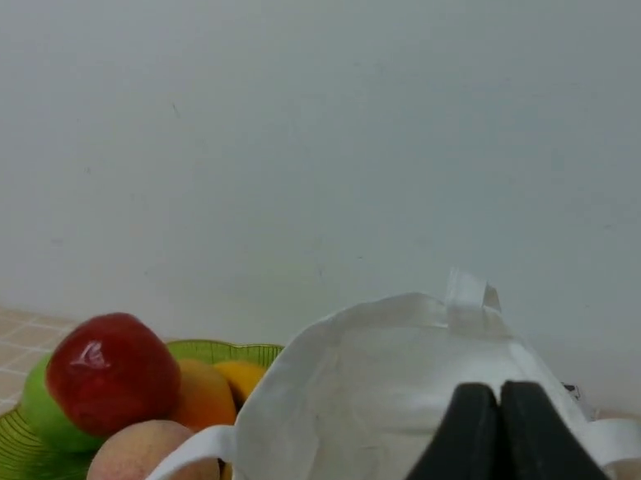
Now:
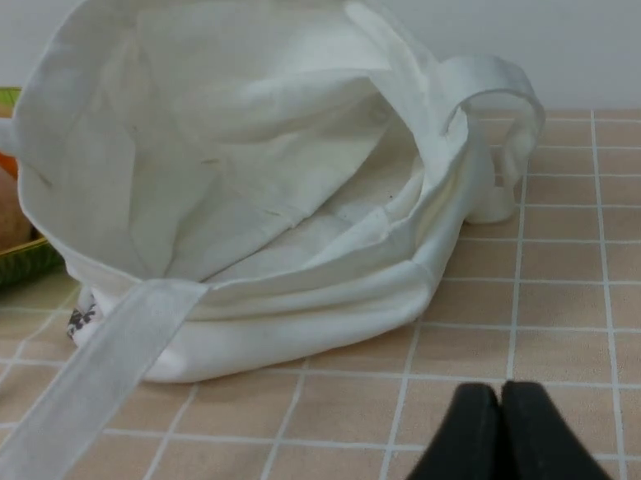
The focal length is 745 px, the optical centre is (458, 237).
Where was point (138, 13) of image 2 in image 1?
[343, 333]
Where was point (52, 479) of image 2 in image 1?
out of view
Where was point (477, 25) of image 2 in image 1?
[615, 340]
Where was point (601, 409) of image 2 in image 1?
out of view
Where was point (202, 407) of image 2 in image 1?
out of view
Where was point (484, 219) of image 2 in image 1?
out of view
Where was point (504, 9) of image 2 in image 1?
out of view
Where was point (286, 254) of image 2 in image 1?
out of view
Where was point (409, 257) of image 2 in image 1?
out of view
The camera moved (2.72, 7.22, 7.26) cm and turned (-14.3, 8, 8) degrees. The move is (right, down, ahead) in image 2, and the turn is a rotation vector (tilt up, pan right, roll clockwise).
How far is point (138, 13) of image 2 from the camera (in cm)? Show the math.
Same point in image 1: (343, 333)
Lens distortion: small
With the camera's turn undone = (343, 333) rotated by (14.3, -8, -8) degrees = (236, 169)
Parallax in y = 169 - 13 = 156 px
Pixels from centre = 169 - 237 = -68 px
Depth = (focal length * move down - pixels from centre * move ahead) / parallax = (745 * 7.22 - (-68) * 7.26) / 156 = (5378.9 - (-493.68)) / 156 = 5872.58 / 156 = 37.6 cm
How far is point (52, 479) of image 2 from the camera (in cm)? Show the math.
Same point in image 1: out of view, so can't triangulate
Estimated depth ≈ 24.6 cm
